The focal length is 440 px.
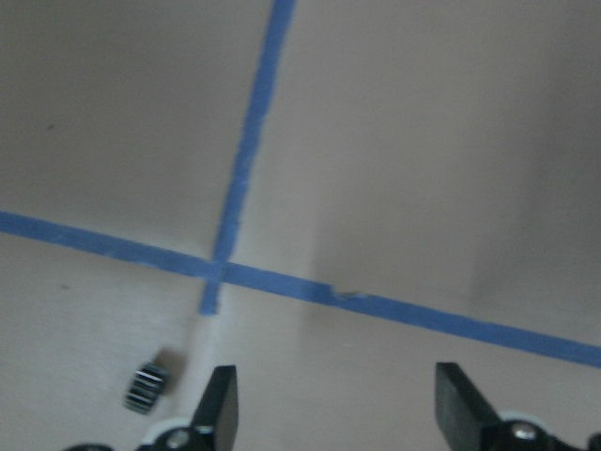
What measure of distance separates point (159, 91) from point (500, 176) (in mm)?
161

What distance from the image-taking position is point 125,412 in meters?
0.215

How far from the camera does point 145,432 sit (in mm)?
215

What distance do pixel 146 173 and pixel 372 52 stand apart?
117 mm

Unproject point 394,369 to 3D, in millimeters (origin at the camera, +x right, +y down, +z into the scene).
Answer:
(44, 69, 209)

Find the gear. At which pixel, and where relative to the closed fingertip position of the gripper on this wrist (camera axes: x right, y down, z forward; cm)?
(147, 386), offset (-8.5, 1.9, 4.8)

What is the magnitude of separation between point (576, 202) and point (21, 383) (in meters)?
0.279

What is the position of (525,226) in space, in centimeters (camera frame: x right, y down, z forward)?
(10.3, 0.1, 20.1)

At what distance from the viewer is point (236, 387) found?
0.146 meters

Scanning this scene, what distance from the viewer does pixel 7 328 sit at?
0.212m

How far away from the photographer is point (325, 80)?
198mm

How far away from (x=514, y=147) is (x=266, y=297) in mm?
133

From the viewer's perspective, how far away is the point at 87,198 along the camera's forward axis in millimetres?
205

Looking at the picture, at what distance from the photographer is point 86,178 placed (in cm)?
20.5

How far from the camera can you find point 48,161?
204 millimetres
